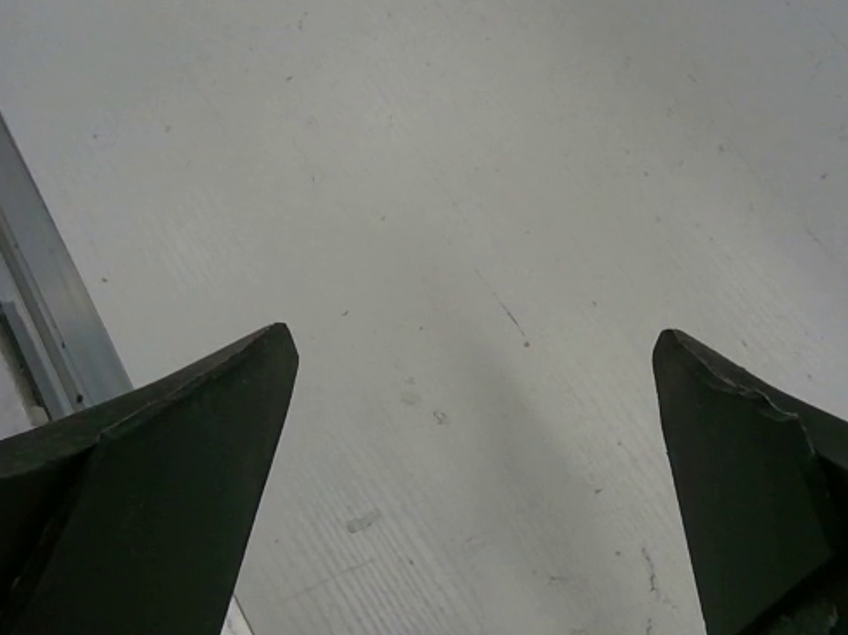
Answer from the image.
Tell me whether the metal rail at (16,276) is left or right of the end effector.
left

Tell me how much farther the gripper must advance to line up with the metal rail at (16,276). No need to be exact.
approx. 12 cm

